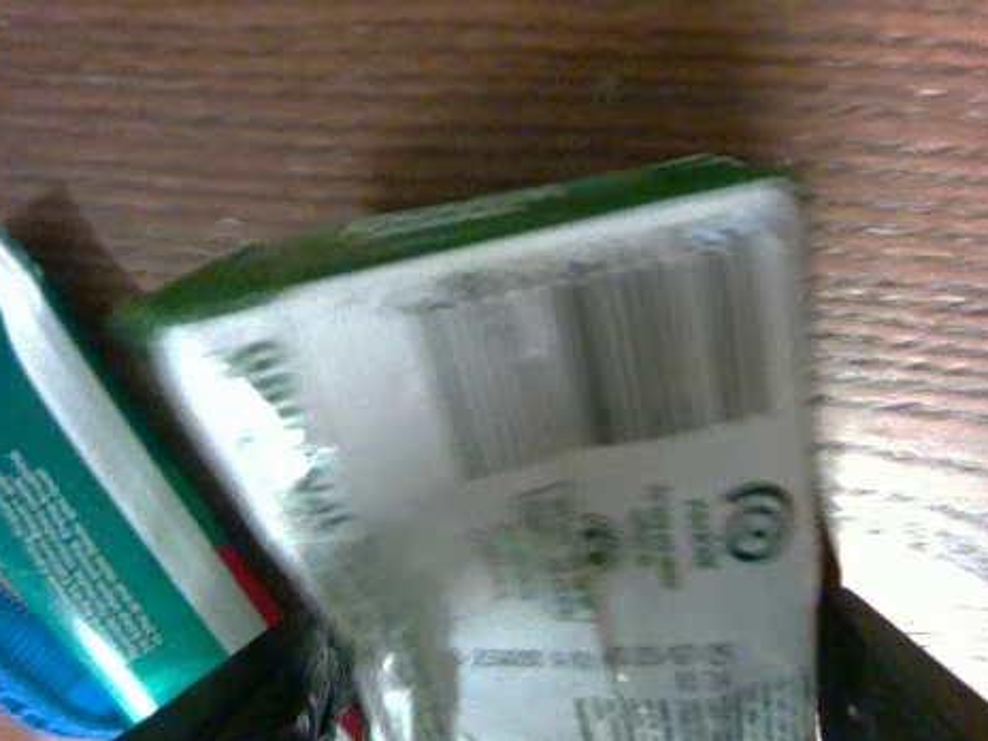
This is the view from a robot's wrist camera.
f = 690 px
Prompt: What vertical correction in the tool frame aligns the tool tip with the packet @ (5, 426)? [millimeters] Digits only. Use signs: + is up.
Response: 29

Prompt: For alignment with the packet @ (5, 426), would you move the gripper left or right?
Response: left

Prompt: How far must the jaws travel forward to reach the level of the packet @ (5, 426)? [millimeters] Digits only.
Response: 6

